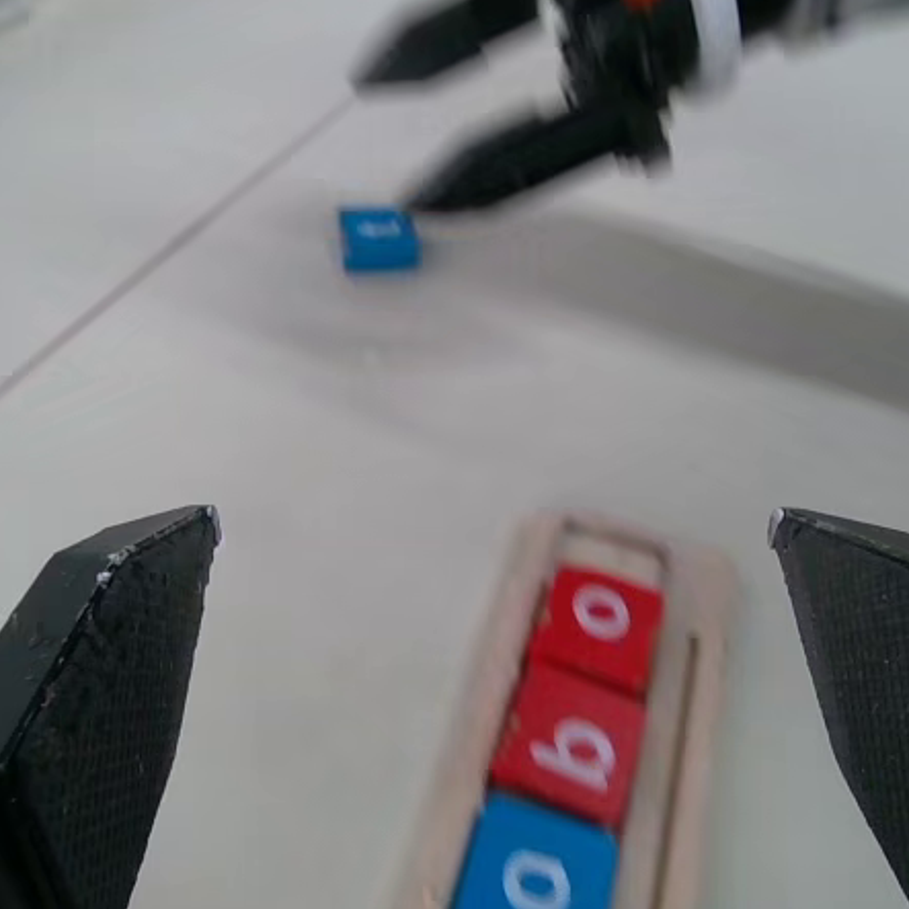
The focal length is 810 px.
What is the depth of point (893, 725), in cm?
7.6
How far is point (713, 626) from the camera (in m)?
0.215
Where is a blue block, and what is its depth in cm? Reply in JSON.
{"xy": [534, 893], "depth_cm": 16.8}
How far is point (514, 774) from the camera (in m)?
0.183
